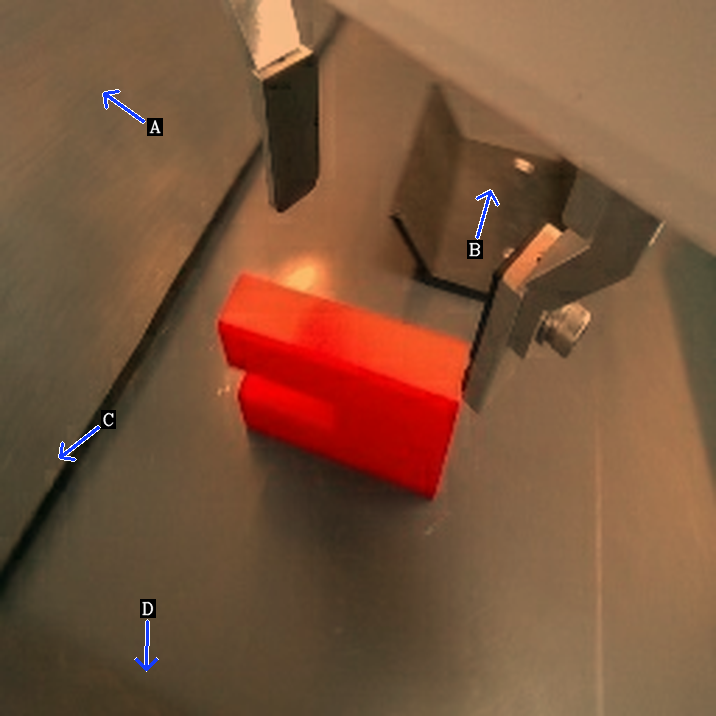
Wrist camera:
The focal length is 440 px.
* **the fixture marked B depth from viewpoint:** 30.7cm.
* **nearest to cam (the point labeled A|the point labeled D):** The point labeled D.
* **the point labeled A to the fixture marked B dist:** 25.1cm.
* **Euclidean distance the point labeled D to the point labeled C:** 8.8cm.
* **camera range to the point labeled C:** 20.9cm.
